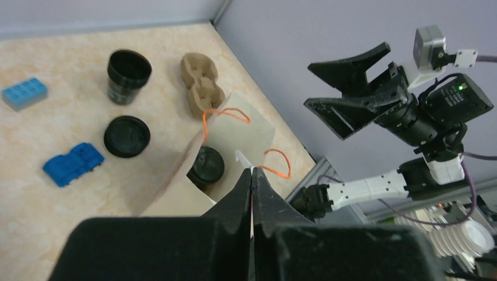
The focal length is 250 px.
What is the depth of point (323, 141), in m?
1.009
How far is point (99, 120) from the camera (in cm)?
59.0
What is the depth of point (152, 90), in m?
0.714
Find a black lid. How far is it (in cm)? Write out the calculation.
Pixel: (126, 137)
Opposite edges: (117, 156), (136, 118)
Span in pixels = √((136 - 117)² + (156 - 118)²) = 42 px
Actual span ≈ 9.4 cm
Depth = focal length · actual span / span in pixels = 250 · 9.4 / 42 = 56.0 cm
